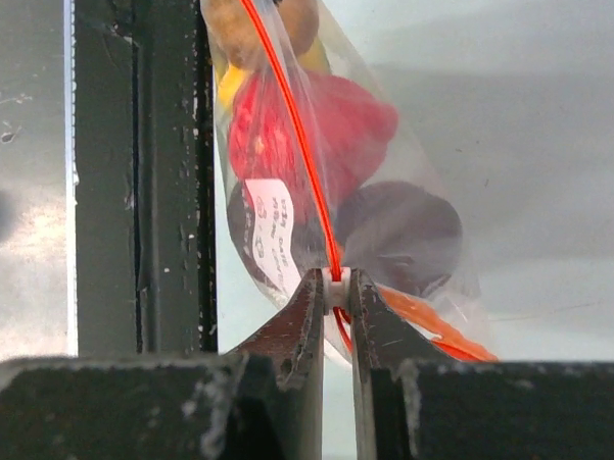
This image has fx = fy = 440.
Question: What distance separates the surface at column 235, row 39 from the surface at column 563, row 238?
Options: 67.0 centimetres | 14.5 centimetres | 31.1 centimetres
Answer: 31.1 centimetres

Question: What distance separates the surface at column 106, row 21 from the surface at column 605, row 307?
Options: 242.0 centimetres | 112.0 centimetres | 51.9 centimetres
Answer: 51.9 centimetres

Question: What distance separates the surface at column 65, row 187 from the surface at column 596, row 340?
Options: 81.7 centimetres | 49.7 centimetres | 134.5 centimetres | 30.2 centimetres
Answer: 49.7 centimetres

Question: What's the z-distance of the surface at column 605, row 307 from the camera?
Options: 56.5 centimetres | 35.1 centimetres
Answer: 35.1 centimetres

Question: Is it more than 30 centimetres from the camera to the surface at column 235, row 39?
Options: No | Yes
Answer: No

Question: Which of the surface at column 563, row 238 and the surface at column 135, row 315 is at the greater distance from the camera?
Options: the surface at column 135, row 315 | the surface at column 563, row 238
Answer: the surface at column 135, row 315

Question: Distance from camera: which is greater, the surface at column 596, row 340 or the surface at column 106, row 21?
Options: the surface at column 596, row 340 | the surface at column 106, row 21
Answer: the surface at column 106, row 21

